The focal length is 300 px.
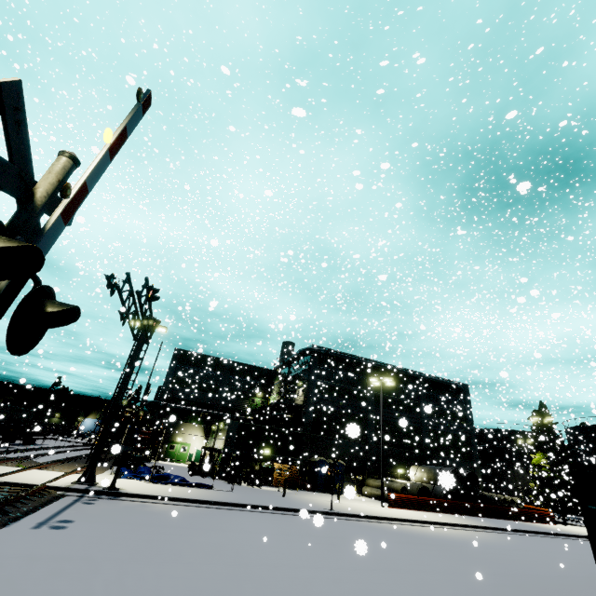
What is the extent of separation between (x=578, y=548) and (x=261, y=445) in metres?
24.4

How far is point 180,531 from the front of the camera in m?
10.5

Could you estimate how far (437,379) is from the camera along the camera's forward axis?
39688 millimetres

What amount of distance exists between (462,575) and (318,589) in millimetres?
6246

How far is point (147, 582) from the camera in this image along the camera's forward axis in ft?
21.3

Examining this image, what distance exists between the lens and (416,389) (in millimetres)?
39875

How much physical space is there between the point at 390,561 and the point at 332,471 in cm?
815

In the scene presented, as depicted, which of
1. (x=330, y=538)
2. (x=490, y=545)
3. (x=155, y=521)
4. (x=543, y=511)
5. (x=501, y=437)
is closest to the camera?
(x=155, y=521)

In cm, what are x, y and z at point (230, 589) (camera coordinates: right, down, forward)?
(-152, 656, 670)

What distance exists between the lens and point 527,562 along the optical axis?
13375mm

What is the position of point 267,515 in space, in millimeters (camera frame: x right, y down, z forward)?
(-1562, 11219, 15375)

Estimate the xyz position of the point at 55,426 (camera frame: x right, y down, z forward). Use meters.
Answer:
(-61.82, 32.63, 75.94)

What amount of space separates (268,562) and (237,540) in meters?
2.15

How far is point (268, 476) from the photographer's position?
2805 cm

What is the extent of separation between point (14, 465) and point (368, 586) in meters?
22.3

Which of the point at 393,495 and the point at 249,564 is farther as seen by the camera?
the point at 393,495

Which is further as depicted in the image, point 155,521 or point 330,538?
point 330,538

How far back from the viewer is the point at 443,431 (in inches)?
1527

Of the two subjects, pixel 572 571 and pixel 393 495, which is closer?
pixel 393 495

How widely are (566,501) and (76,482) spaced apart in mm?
62029

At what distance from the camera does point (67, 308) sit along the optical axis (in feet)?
10.2

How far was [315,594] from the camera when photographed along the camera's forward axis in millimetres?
7078

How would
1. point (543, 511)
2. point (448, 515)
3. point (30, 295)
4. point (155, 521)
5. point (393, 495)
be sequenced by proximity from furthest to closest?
point (543, 511) → point (448, 515) → point (155, 521) → point (393, 495) → point (30, 295)
